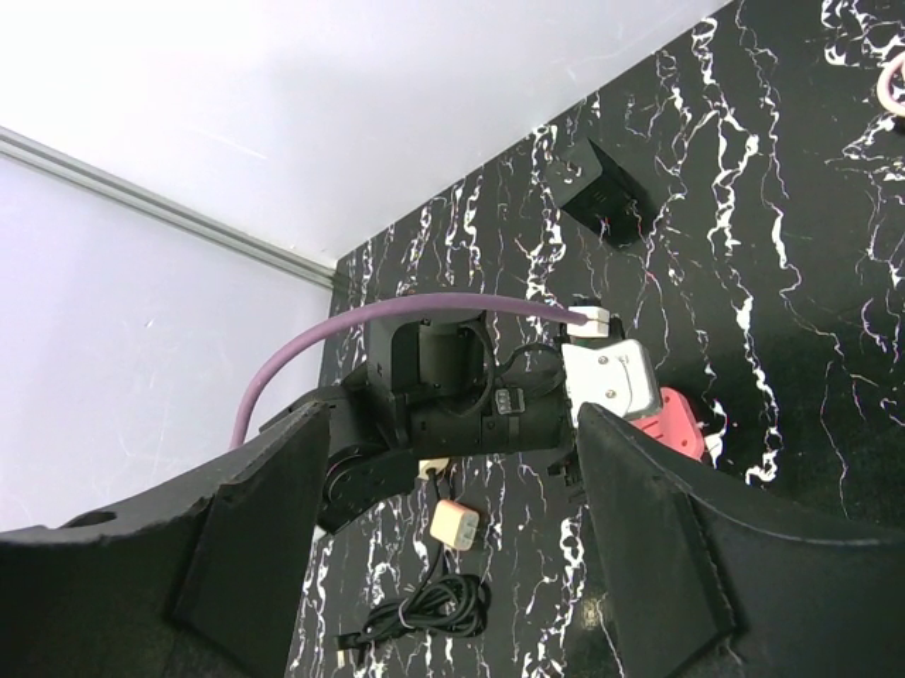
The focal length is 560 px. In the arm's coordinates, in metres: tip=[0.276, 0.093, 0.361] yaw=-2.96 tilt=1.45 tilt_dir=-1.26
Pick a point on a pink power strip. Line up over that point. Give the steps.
Pink power strip: at (673, 427)
Spot straight below the gripper: (853, 556)
Offset right in the image ≈ -0.091 m
Offset up in the image ≈ 0.110 m
Image right, in the arm's axes = (cos(yaw), sin(yaw)) = (cos(-2.96), sin(-2.96)) = (-0.984, -0.181)
Image up, in the arm's axes = (-sin(yaw), cos(yaw)) = (0.181, -0.984)
Move = offset right * image right + offset up * image up = -0.091 * (-0.984, -0.181) + 0.110 * (0.181, -0.984) = (0.109, -0.092) m
Target = tip + move = (0.276, 0.093) + (0.109, -0.092) = (0.385, 0.001) m
Distance to move = sqrt(0.109^2 + (-0.092)^2) = 0.143 m
Lined up before moving (within 0.02 m)? 0.143 >= 0.02, so no
